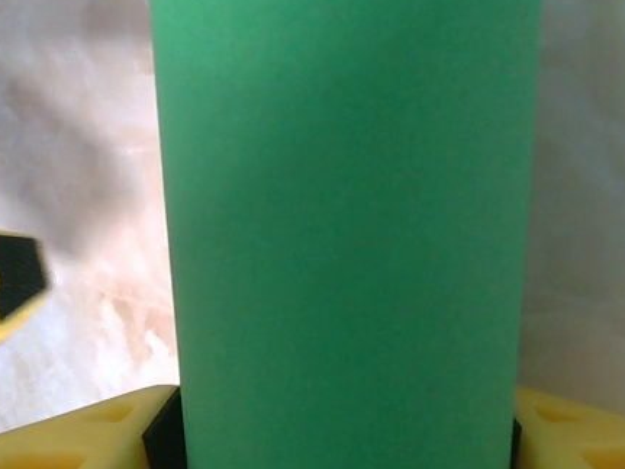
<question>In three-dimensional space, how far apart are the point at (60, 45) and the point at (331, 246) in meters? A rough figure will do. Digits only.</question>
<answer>0.14</answer>
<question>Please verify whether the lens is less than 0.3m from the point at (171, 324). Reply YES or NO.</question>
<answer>YES</answer>
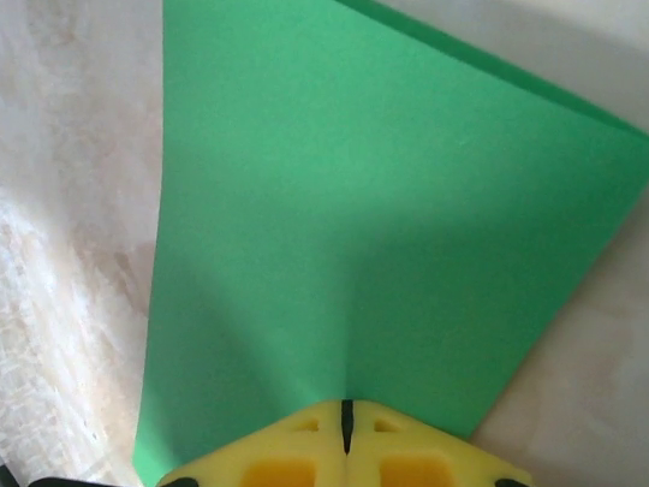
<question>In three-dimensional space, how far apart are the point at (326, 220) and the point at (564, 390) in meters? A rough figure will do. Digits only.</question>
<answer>0.05</answer>
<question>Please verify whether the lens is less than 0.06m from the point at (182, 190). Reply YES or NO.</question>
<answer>NO</answer>
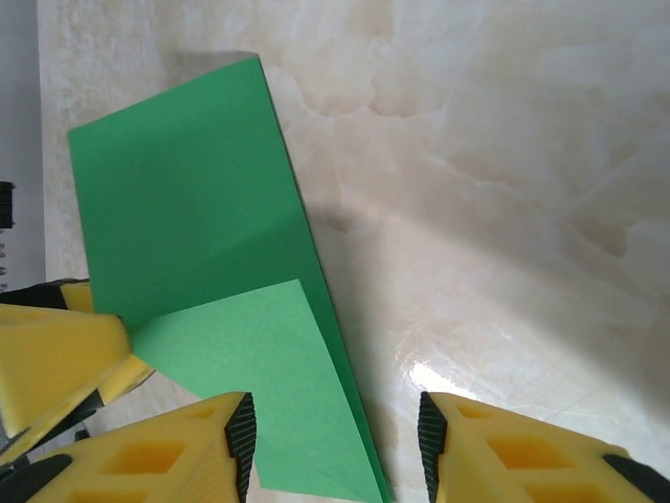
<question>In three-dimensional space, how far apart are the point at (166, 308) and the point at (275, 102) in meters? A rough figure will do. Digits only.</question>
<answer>0.10</answer>
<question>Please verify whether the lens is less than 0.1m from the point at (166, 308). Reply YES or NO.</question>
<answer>NO</answer>
